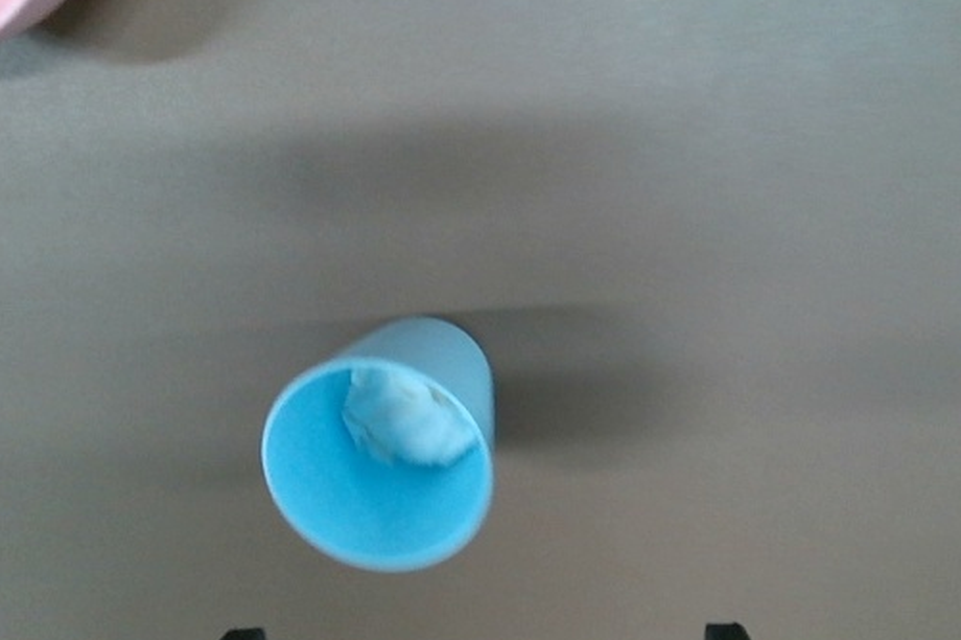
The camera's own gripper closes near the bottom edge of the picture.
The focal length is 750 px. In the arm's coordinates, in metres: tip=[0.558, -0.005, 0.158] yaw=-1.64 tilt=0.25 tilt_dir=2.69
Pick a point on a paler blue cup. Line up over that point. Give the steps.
Paler blue cup: pixel (386, 514)
Spot straight below the gripper: (543, 376)
Gap right in the image ≈ -0.056 m
Gap up in the image ≈ -0.036 m
Image right, in the arm's axes = (cos(yaw), sin(yaw)) = (cos(-1.64), sin(-1.64)) = (-0.069, -0.998)
Image up, in the arm's axes = (-sin(yaw), cos(yaw)) = (0.998, -0.069)
Move = gap right × image right + gap up × image up = -0.056 × (-0.069, -0.998) + (-0.036) × (0.998, -0.069) = (-0.032, 0.058) m
New position = tip + move = (0.558, -0.005) + (-0.032, 0.058) = (0.526, 0.053) m
Distance to move = √((-0.032)² + 0.058²) = 0.066 m
Lined up already (within 0.02 m)? 0.066 ≥ 0.02, so no
